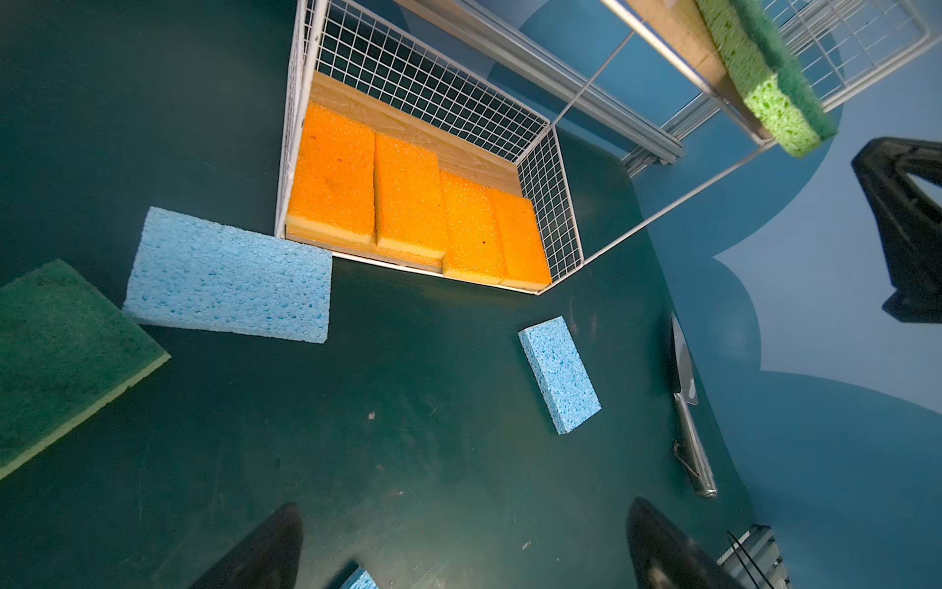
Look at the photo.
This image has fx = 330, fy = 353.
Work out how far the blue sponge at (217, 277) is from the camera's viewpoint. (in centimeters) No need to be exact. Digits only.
23
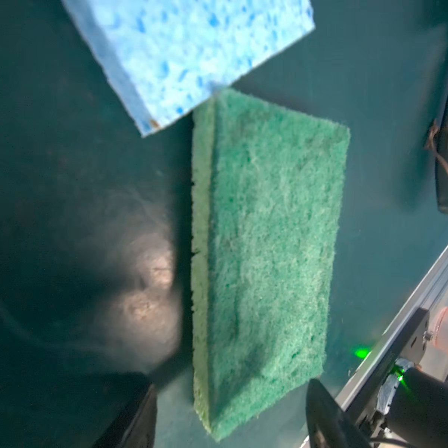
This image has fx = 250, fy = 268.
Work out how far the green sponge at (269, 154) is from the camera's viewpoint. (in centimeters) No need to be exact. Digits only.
9
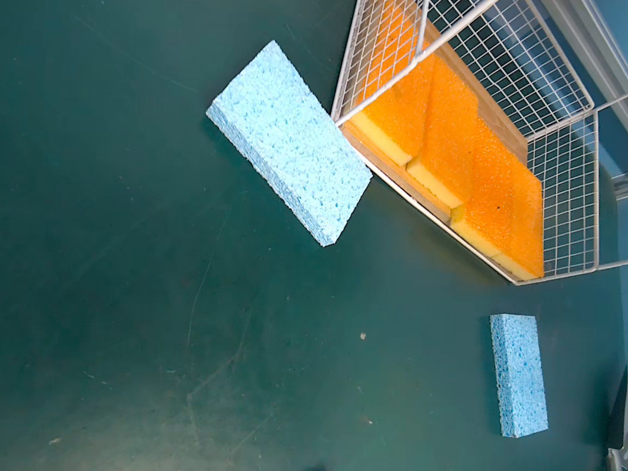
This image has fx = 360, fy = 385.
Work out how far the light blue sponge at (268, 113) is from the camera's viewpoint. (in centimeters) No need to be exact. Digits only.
24
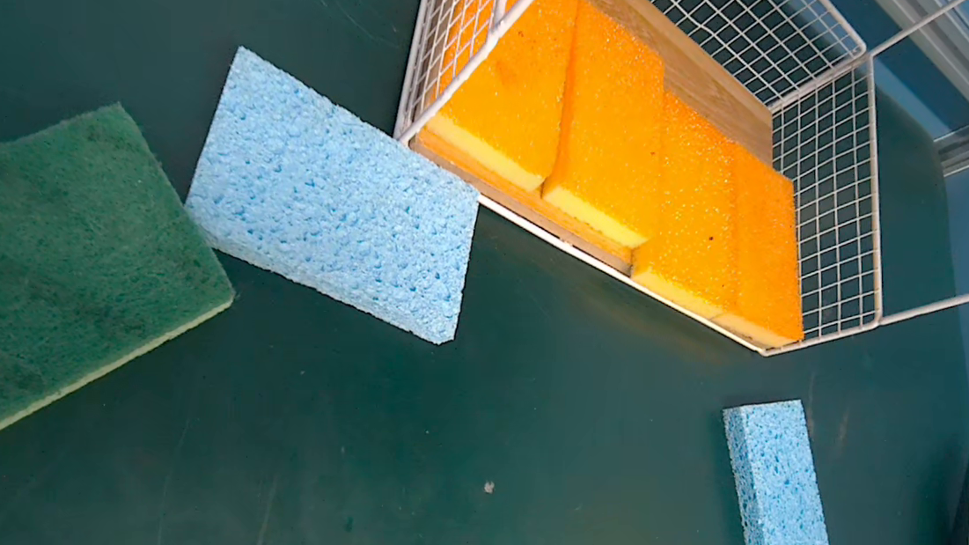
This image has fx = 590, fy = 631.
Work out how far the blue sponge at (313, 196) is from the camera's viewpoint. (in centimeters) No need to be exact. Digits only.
24
